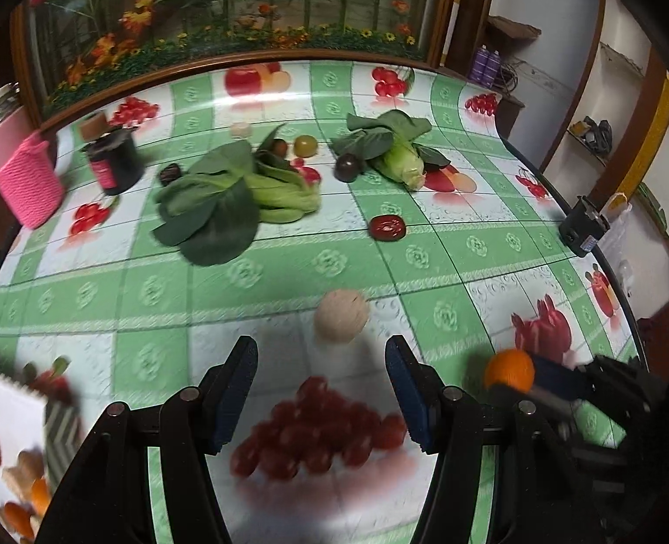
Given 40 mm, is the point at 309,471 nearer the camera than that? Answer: nope
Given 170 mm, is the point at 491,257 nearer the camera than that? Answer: nope
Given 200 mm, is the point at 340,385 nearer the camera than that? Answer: yep
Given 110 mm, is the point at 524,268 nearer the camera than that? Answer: nope
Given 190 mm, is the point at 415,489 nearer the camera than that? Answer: yep
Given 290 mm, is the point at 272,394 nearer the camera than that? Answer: yep
